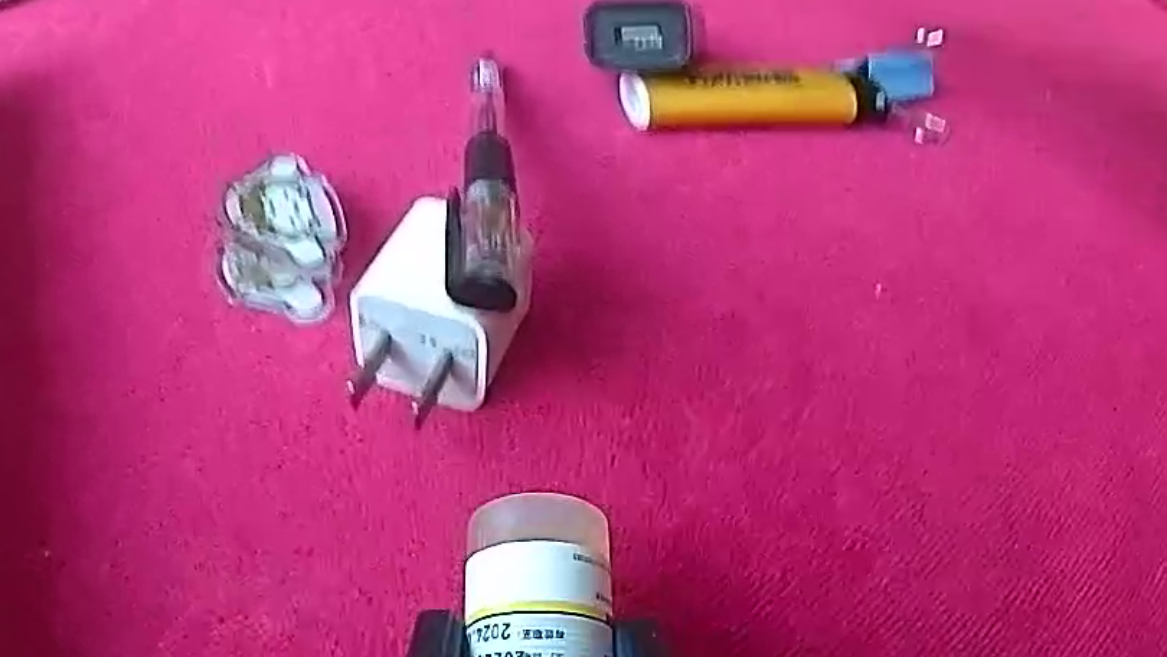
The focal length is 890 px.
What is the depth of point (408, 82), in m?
0.244
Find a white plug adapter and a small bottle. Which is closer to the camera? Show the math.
White plug adapter: at (411, 326), depth ≈ 15.7 cm
Small bottle: at (539, 585), depth ≈ 11.1 cm
Compare the depths: 11.1 < 15.7
Closer: small bottle
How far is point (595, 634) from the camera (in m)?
0.111
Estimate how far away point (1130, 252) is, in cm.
22.1
